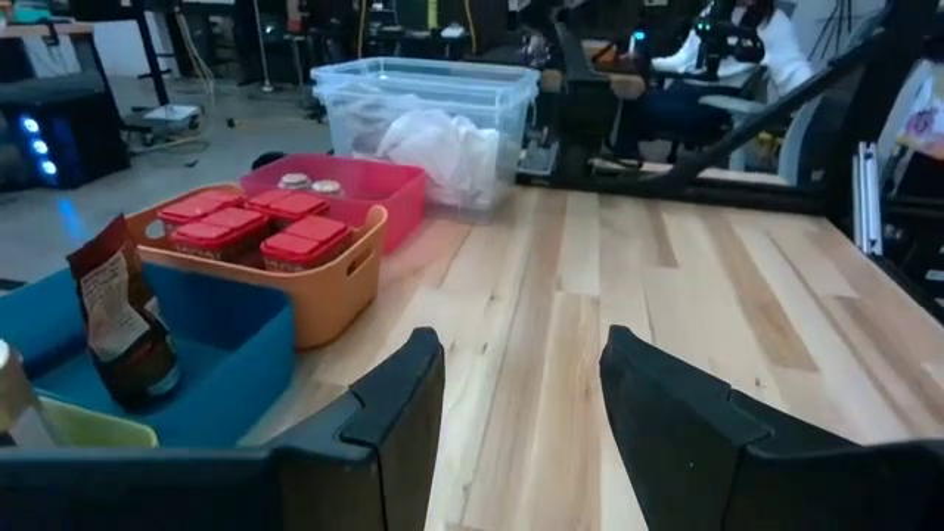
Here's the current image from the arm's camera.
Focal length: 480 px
How wide should I open the fingers to get around the dark-tan packet seen at (124, 313) (millimetres)? Leave out the unit.
48

Which object lies further away from the lens, the dark-tan packet seen at (124, 313) or the orange tray seen at (334, 292)?
orange tray

